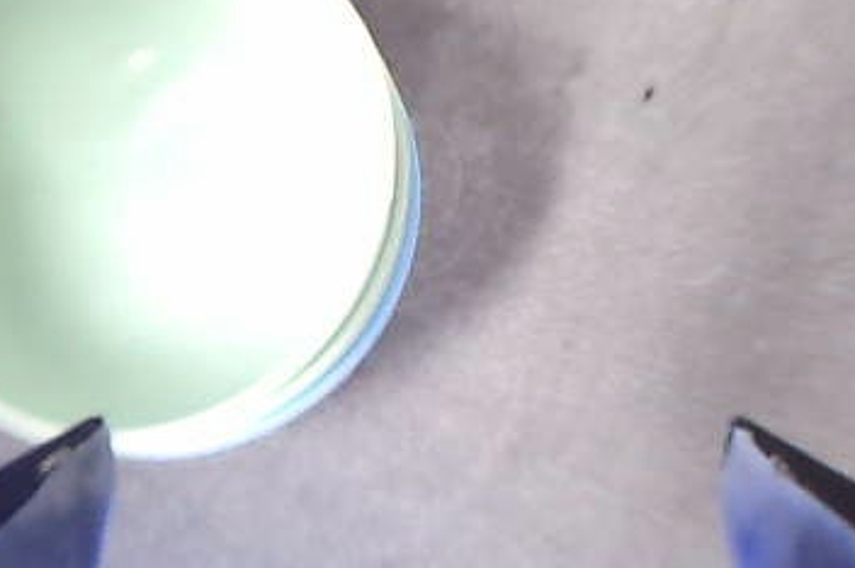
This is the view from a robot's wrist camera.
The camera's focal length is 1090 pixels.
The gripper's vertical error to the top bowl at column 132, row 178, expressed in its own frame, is 3.7 centimetres down.
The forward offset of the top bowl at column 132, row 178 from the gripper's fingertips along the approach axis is 21.7 centimetres.
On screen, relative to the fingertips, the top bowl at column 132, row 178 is higher.
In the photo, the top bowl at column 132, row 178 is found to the left of the gripper.
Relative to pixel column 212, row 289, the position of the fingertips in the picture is lower.
